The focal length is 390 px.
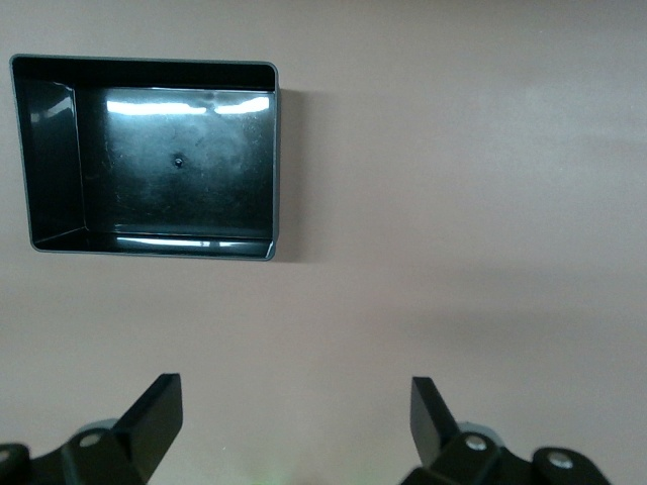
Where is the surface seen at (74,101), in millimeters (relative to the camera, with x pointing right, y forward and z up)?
(-371, 571, 210)

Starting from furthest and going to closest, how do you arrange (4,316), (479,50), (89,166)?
(4,316)
(89,166)
(479,50)

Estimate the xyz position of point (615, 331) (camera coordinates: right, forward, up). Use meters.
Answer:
(0.464, 0.622, -0.141)

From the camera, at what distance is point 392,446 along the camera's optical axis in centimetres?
66.8

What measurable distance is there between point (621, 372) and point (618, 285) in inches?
5.91

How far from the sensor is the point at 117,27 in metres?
0.554

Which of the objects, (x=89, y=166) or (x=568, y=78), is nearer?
(x=568, y=78)

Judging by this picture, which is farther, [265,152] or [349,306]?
[349,306]

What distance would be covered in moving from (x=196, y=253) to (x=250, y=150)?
17.1 centimetres

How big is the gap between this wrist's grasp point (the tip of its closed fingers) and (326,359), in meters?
0.493

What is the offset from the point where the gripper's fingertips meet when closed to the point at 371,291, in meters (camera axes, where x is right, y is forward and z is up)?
(0.082, 0.453, -0.015)

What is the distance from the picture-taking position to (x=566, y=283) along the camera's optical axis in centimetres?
60.8

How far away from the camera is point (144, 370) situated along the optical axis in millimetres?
649

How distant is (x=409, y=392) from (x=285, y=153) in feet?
1.432

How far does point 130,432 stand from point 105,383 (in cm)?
65.2

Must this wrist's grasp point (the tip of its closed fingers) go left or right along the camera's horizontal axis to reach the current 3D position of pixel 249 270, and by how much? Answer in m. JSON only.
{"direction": "left", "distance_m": 0.110}

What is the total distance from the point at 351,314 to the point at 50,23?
614mm

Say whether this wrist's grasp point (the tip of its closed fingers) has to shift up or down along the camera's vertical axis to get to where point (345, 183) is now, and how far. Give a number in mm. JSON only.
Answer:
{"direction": "up", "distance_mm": 151}

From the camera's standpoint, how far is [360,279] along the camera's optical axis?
614 mm

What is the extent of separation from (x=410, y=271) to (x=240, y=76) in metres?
0.373

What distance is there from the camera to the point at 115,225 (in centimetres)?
60.5

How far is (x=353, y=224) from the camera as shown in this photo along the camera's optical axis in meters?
0.598

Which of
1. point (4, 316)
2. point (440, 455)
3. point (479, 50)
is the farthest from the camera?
point (4, 316)

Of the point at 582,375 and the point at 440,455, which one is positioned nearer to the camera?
the point at 440,455

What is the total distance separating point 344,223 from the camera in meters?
0.598

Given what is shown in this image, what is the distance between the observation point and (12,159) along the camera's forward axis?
0.590 m

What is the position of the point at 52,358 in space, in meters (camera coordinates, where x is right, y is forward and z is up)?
(-0.458, 0.647, -0.191)
